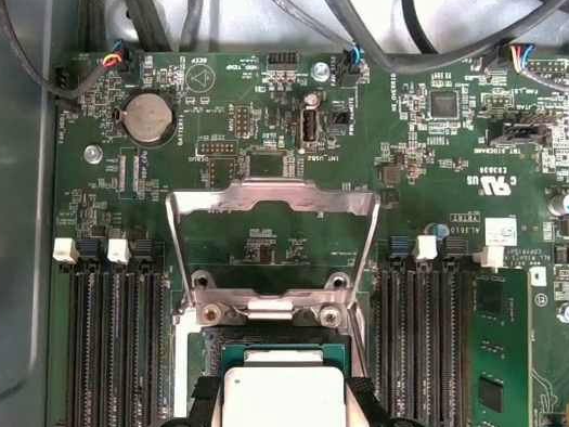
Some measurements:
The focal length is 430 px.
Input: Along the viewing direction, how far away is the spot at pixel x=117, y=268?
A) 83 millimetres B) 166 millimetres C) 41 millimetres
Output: B
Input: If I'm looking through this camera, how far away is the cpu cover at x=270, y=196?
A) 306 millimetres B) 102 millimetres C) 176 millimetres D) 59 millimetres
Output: C
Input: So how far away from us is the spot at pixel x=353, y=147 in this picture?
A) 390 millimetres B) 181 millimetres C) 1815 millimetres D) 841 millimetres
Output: B
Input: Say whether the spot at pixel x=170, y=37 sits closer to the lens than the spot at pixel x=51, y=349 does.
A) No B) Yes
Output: A
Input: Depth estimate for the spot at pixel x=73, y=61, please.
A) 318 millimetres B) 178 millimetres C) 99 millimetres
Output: B
